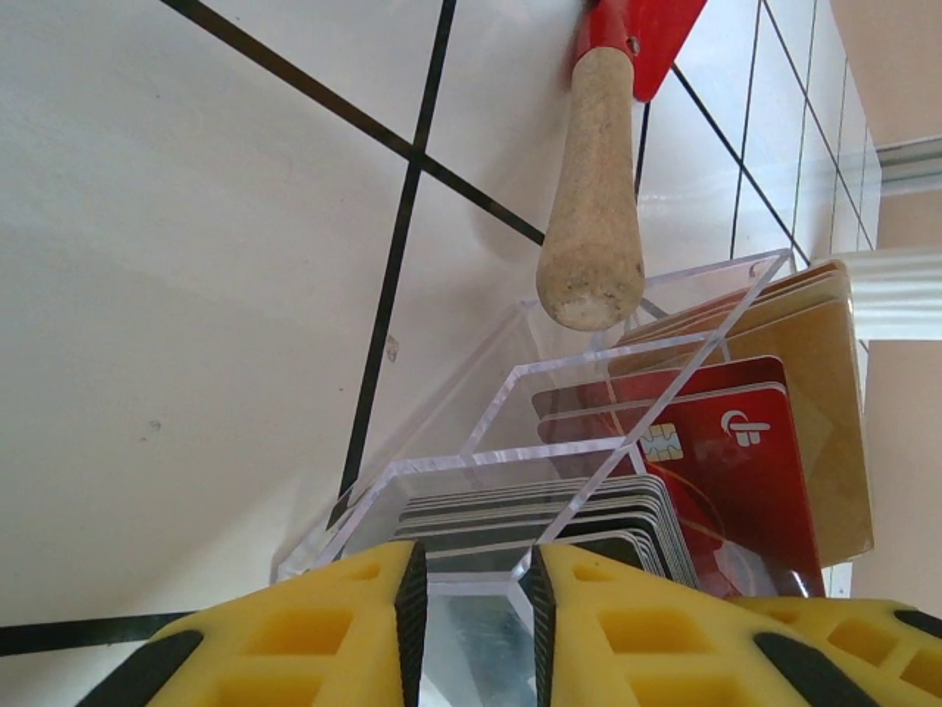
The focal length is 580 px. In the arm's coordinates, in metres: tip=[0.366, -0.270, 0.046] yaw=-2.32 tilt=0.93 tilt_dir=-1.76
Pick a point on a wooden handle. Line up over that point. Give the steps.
Wooden handle: at (590, 271)
Spot straight below the gripper: (343, 525)
Gap right in the image ≈ 0.031 m
Gap up in the image ≈ 0.051 m
Image right, in the arm's axes = (cos(yaw), sin(yaw)) = (cos(-2.32), sin(-2.32)) = (-0.681, -0.732)
Image up, in the arm's axes = (-sin(yaw), cos(yaw)) = (0.732, -0.681)
Move = gap right × image right + gap up × image up = 0.031 × (-0.681, -0.732) + 0.051 × (0.732, -0.681) = (0.016, -0.057) m
Target = tip + move = (0.366, -0.270) + (0.016, -0.057) = (0.382, -0.327) m
Distance to move = √(0.016² + (-0.057)²) = 0.059 m
Lined up before the move (within 0.02 m)? 0.059 ≥ 0.02, so no
